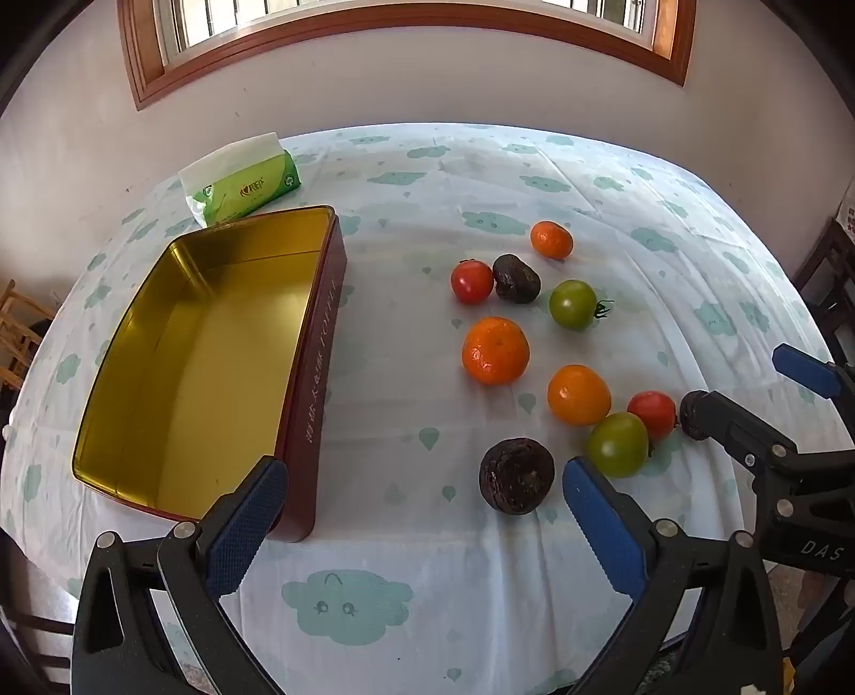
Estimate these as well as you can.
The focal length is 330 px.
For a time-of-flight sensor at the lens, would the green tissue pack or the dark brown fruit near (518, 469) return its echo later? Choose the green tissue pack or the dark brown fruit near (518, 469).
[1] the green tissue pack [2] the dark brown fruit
1

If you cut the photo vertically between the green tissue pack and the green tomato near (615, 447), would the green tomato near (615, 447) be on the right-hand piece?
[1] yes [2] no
1

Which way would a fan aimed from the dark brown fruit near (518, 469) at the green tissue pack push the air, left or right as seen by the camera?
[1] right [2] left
2

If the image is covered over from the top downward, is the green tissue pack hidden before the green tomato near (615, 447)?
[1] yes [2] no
1

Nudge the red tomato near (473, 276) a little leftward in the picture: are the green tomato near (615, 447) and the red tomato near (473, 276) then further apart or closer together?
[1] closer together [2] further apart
2

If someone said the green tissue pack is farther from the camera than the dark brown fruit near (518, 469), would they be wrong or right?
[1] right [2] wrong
1

